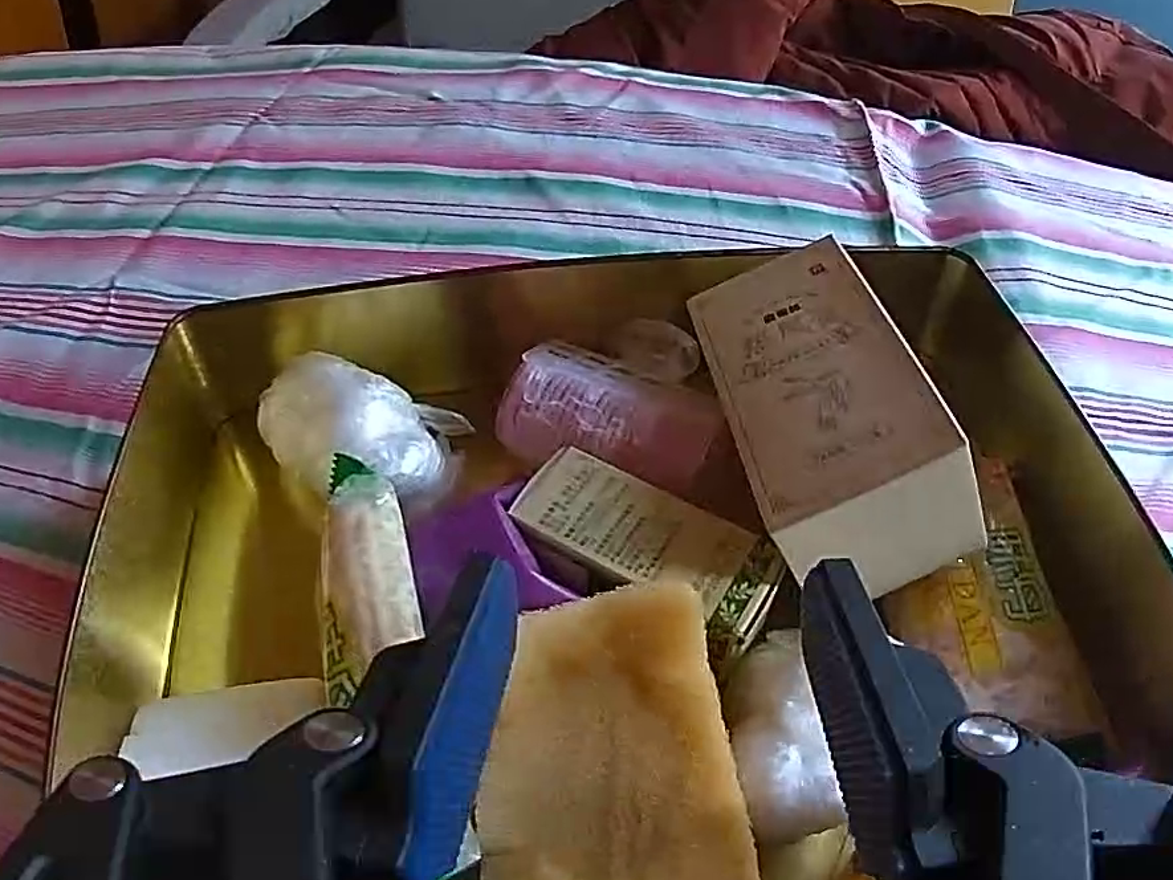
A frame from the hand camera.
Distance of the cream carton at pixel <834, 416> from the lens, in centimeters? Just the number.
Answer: 20
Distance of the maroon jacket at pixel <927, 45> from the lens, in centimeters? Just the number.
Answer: 56
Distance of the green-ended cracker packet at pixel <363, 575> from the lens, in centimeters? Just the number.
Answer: 17
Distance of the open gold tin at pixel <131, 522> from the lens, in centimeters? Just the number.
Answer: 19
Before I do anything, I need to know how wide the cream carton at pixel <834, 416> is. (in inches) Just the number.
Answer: 2
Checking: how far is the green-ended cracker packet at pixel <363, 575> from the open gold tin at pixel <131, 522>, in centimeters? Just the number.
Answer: 8
